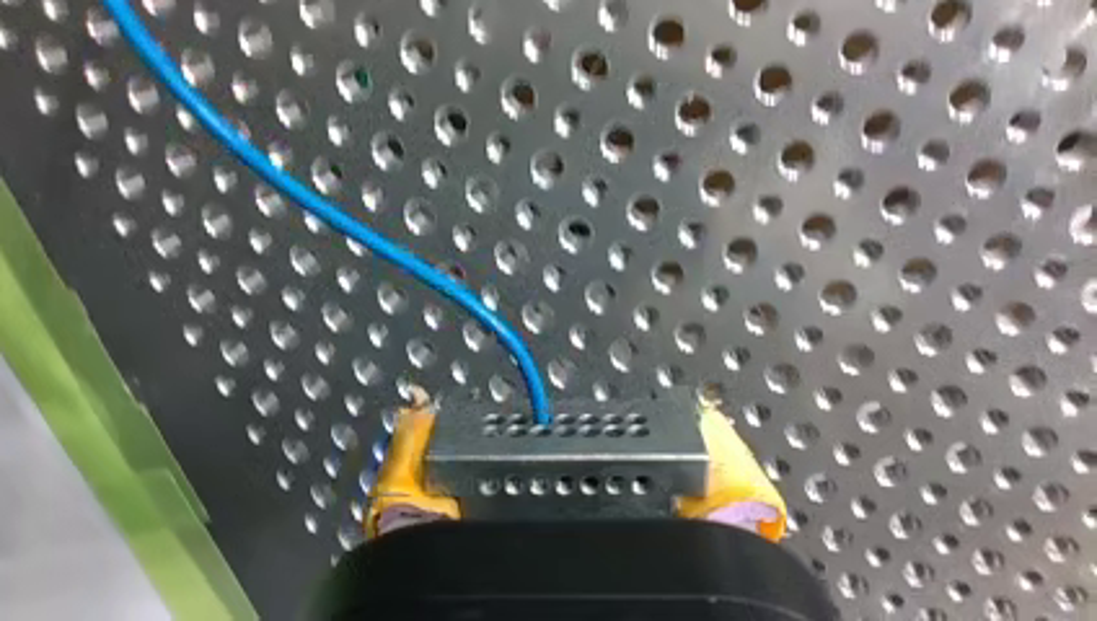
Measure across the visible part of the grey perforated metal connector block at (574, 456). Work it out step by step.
Physical span ~ 3.9 cm
Endpoints: (427, 462), (704, 452)
Span in the image = sqrt((704 - 427)**2 + (462 - 452)**2) = 277 px
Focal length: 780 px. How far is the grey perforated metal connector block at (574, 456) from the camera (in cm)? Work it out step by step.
Depth = focal length * physical span / span in the image = 780 * 3.9 / 277 = 11.0 cm
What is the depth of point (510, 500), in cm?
11.2
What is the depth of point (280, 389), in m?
0.26
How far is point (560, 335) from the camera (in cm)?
23.0
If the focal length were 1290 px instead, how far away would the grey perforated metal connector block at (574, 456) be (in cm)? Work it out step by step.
Depth = focal length * physical span / span in the image = 1290 * 3.9 / 277 = 18.2 cm
